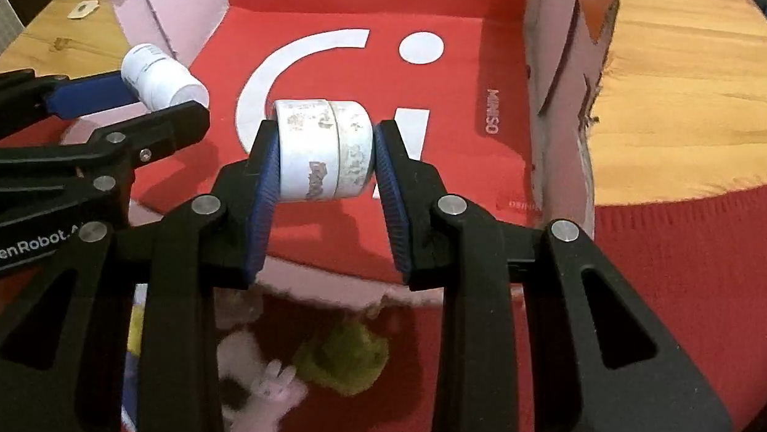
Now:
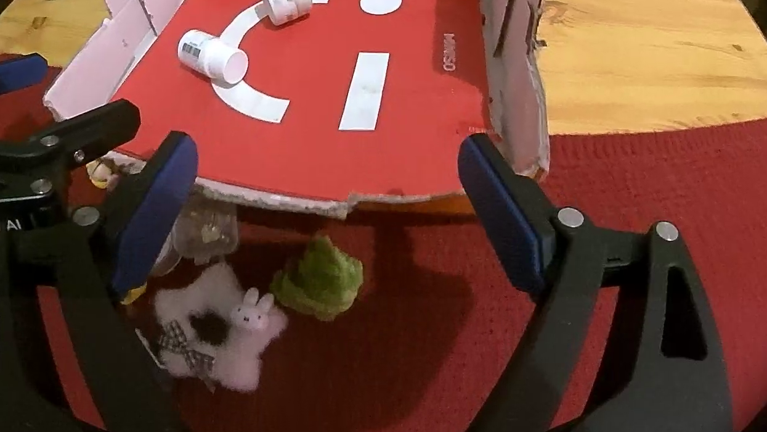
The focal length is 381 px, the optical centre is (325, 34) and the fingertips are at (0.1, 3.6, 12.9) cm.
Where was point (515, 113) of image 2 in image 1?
[558, 186]
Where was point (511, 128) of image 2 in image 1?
[552, 202]
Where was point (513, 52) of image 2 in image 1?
[560, 118]
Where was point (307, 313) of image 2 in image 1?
[329, 386]
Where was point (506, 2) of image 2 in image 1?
[557, 63]
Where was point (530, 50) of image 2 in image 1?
[582, 126]
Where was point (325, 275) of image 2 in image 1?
[350, 356]
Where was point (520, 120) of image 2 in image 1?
[562, 199]
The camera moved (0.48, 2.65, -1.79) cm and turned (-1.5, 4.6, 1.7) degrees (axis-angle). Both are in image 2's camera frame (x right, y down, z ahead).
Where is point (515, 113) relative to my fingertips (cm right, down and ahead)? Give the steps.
In image 1: (558, 186)
Lens distortion: too large to triangulate
Estimated depth ≈ 17.3 cm
Right of the camera ≈ 9.6 cm
Down from the camera ≈ 4.0 cm
Offset = (right, down, depth) − fingertips = (9.6, 4.0, 17.3) − (0.1, 3.6, 12.9) = (9.5, 0.4, 4.4) cm
Would closing now pinch that exact spot? no
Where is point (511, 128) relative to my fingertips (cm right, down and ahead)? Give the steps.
In image 1: (552, 202)
Lens distortion: too large to triangulate
Estimated depth ≈ 17.5 cm
Right of the camera ≈ 9.5 cm
Down from the camera ≈ 4.8 cm
Offset = (right, down, depth) − fingertips = (9.5, 4.8, 17.5) − (0.1, 3.6, 12.9) = (9.4, 1.2, 4.6) cm
Would closing now pinch that exact spot? no
